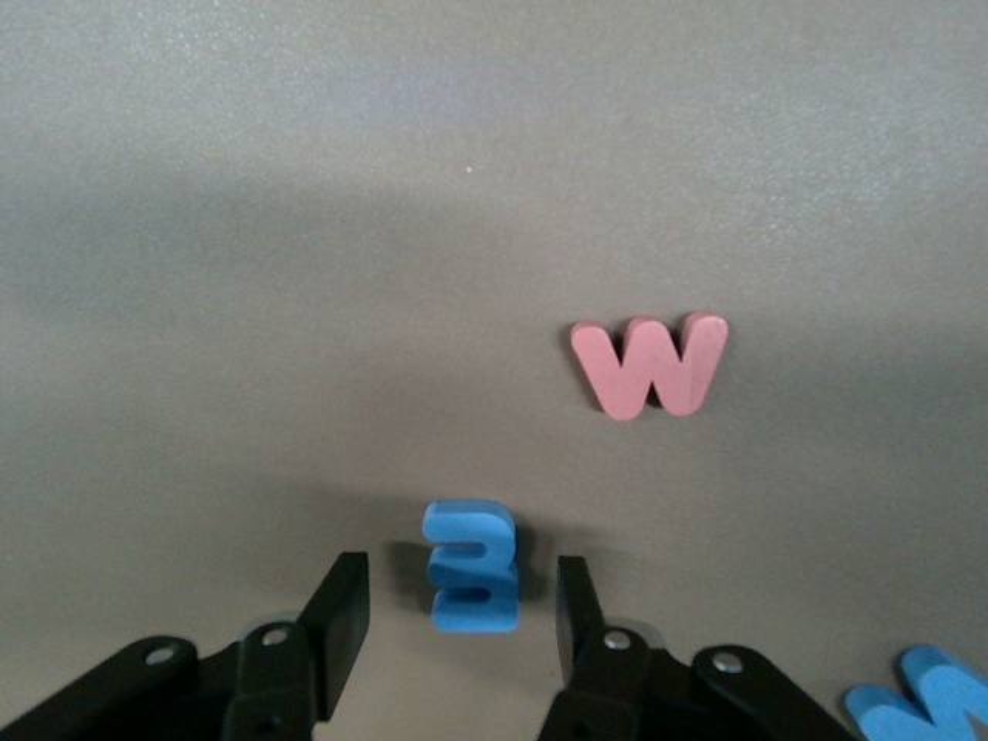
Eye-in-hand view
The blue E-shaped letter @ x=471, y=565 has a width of 2.3 centimeters.
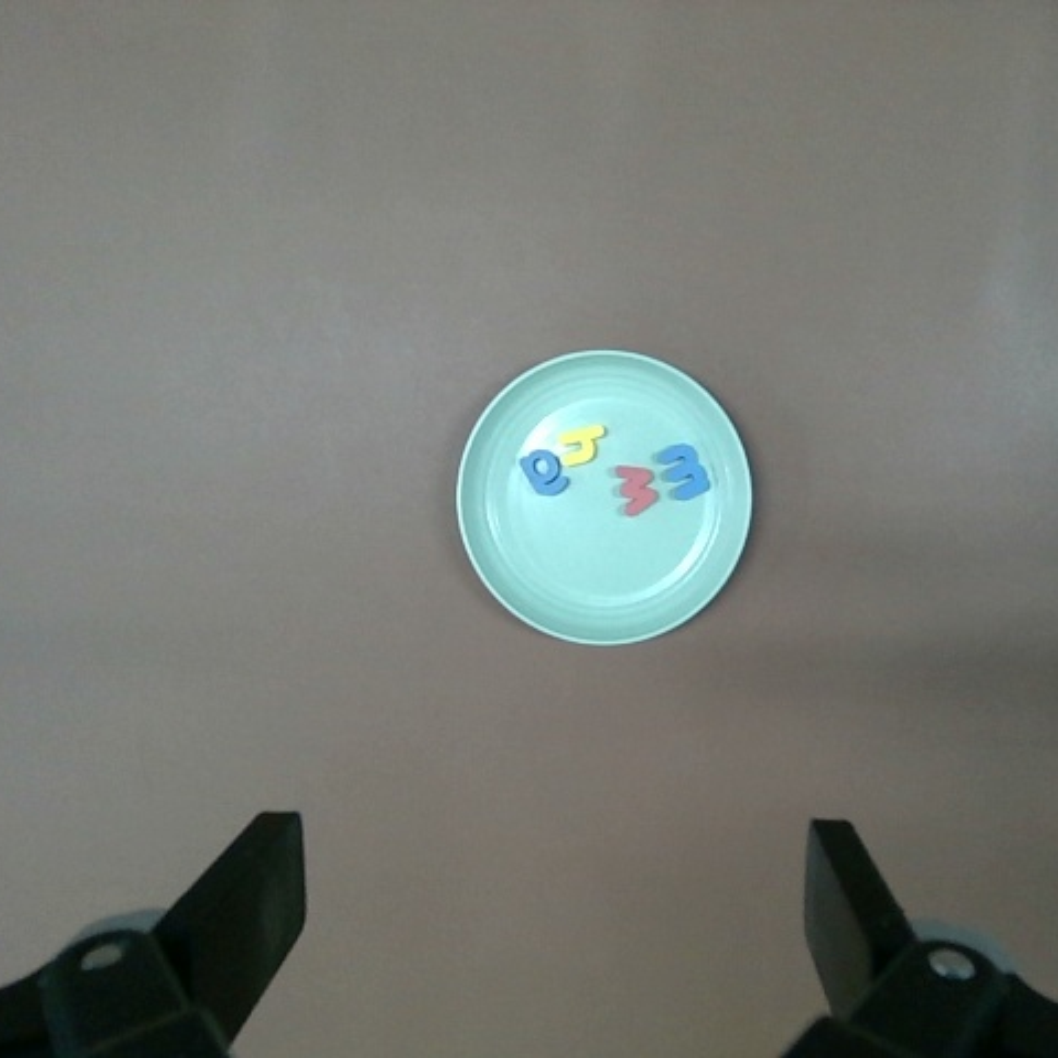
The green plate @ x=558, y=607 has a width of 20.2 centimeters.
